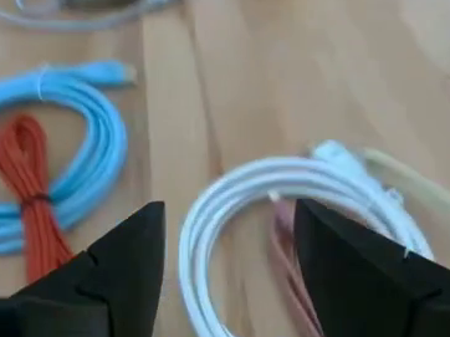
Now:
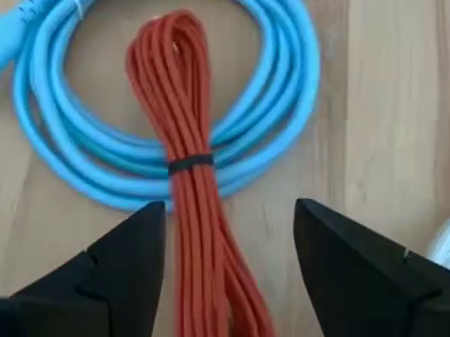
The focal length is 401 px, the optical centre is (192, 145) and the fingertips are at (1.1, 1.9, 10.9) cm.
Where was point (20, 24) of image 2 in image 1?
out of view
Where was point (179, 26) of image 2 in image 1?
[22, 124]
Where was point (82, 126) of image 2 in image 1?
out of view
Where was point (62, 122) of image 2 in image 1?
out of view
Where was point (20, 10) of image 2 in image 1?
out of view
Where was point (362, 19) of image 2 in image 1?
[154, 104]
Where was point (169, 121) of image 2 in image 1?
[17, 179]
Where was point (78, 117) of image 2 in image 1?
out of view
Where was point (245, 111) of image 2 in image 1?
[77, 170]
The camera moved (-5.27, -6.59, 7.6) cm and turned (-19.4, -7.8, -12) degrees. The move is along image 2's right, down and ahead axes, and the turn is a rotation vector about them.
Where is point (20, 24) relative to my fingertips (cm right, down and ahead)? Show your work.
Same point in image 1: out of view, so can't triangulate
Depth by eye ≈ 17.6 cm
Right of the camera = (x - centre x) * depth / focal length = (20 - 192) * 17.6 / 401 = -7.5 cm
Down from the camera = (y - centre y) * depth / focal length = (24 - 145) * 17.6 / 401 = -5.3 cm
From the fingertips = (right, down, depth) - fingertips = (-7.5, -5.3, 17.6) - (1.1, 1.9, 10.9) = (-8.6, -7.2, 6.7) cm
Between the fingers? no
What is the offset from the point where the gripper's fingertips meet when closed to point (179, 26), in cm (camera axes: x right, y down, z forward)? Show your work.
Same point in image 1: (22, 124)
Lens distortion: small
Without the rotation = (22, 124) rotated by (19.4, 7.8, 12) degrees = (94, -47)
Disparity in x = 94 - 179 = -85 px
Pixels from centre = 94 - 192 = -98 px
Depth = (focal length * move right - pixels from centre * move ahead) / disparity = (401 * (-5.27) - (-98) * 7.6) / (-85) = (-2113.27 - (-744.8)) / (-85) = -1368.47 / (-85) = 16.1 cm
Right of the camera = (x - centre x) * depth / focal length = (179 - 192) * 16.1 / 401 = -0.5 cm
Down from the camera = (y - centre y) * depth / focal length = (26 - 145) * 16.1 / 401 = -4.8 cm
From the fingertips = (right, down, depth) - fingertips = (-0.5, -4.8, 16.1) - (1.1, 1.9, 10.9) = (-1.6, -6.7, 5.2) cm
Between the fingers? no
